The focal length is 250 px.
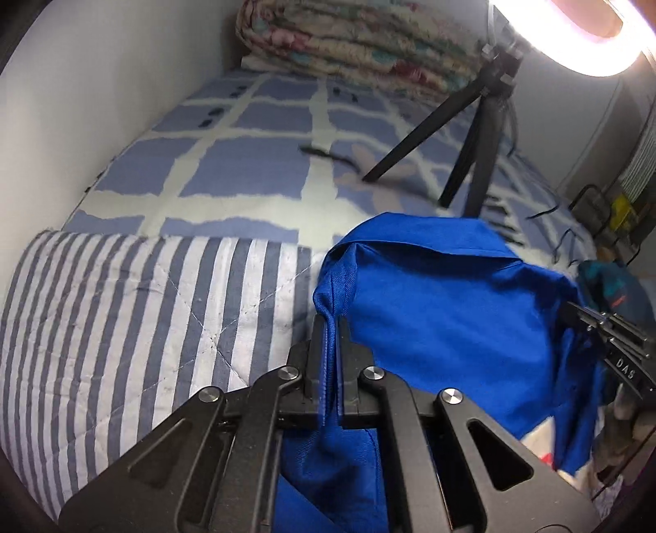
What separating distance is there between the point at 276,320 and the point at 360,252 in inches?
2.70

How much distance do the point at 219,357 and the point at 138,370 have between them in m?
0.050

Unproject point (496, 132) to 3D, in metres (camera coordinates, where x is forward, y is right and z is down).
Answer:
(0.150, 0.136, -0.103)

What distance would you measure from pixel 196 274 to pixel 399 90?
719mm

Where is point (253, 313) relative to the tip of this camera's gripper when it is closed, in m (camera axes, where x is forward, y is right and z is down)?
(0.005, -0.041, -0.005)

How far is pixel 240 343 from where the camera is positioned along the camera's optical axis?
0.124 m

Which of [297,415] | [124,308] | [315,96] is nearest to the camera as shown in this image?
[297,415]

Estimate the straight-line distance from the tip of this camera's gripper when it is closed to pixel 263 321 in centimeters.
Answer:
3.5

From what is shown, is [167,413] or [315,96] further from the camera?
[315,96]

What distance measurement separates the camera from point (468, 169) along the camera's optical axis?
0.226 metres

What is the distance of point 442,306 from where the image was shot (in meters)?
0.157

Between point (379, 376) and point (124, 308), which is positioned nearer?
point (379, 376)

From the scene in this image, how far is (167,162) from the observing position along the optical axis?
0.229m

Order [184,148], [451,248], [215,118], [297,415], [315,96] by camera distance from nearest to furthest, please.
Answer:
[297,415] < [451,248] < [184,148] < [215,118] < [315,96]

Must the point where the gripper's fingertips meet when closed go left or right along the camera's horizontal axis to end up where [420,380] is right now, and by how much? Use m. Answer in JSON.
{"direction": "right", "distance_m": 0.055}

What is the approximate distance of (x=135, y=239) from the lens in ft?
0.482

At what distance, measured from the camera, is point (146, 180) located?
0.681 ft

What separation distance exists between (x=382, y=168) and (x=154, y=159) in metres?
0.264

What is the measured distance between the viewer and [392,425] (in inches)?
2.08

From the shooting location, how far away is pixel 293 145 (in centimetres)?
28.1

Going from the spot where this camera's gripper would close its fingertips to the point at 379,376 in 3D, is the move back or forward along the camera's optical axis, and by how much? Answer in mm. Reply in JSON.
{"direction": "back", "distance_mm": 56}

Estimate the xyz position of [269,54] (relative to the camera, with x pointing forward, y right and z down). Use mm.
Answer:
(470, -146, -523)

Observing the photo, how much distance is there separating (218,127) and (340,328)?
1.045ft

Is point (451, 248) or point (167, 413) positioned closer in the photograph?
point (167, 413)

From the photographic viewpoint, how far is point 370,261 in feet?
0.541

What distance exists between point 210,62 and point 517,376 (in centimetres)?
74.8

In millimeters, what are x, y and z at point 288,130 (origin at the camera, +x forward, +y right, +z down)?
(303, -52, -173)
